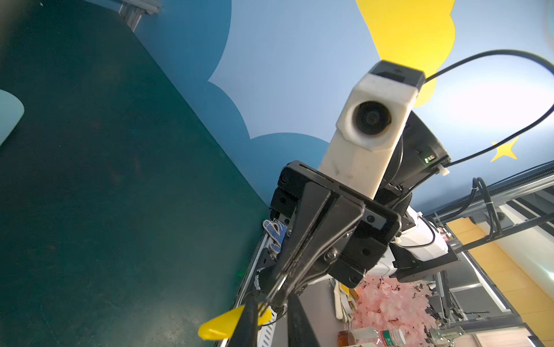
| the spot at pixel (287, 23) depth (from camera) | 50 cm |
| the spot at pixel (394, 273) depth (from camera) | 43 cm |
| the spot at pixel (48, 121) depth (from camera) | 31 cm |
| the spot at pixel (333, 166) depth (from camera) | 16 cm |
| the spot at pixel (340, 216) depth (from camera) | 13 cm |
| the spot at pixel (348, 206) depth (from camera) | 14 cm |
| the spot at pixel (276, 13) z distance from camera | 50 cm |
